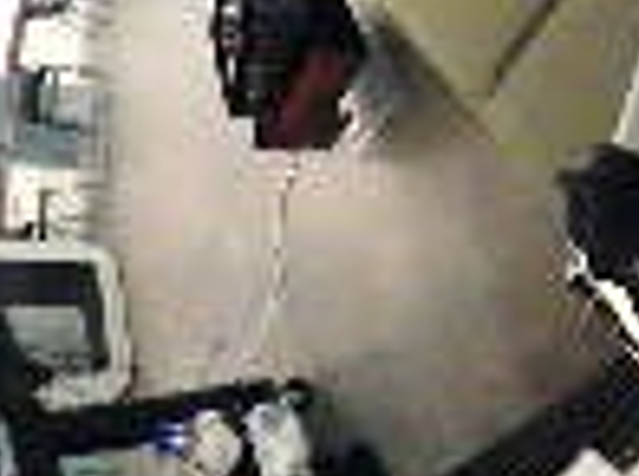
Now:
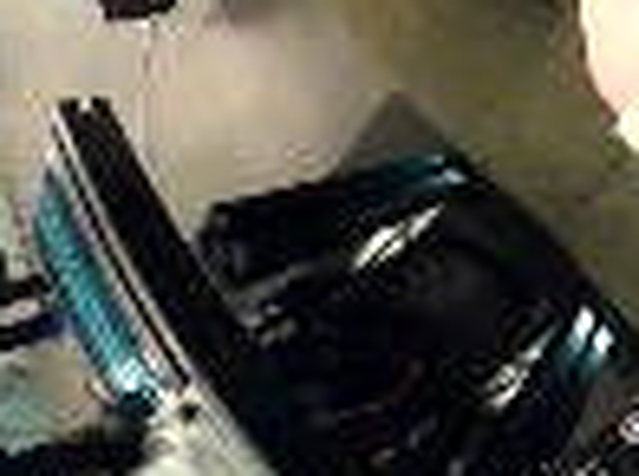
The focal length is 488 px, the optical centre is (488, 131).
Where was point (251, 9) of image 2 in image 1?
[413, 148]
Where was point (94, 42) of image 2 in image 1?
[232, 144]
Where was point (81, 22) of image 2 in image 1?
[219, 120]
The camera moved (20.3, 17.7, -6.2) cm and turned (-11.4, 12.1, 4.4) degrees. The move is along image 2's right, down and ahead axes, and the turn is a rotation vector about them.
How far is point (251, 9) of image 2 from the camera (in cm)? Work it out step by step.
Match in image 1: (413, 148)
Lens distortion: too large to triangulate
Depth ≈ 126.7 cm
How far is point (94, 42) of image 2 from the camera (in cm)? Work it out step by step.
Match in image 1: (232, 144)
Lens distortion: too large to triangulate
Depth ≈ 174.1 cm
